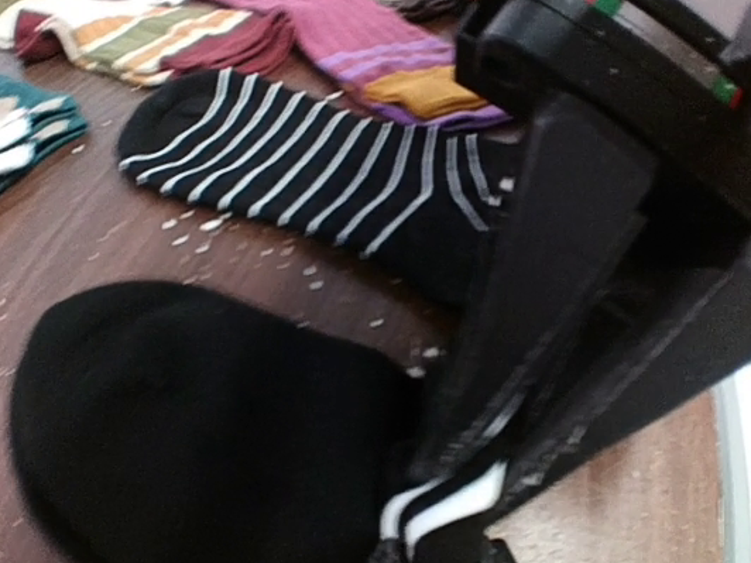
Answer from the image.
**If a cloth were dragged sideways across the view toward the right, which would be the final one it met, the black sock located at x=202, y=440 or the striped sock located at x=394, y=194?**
the striped sock

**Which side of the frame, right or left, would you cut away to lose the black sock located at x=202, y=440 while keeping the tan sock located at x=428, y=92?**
left

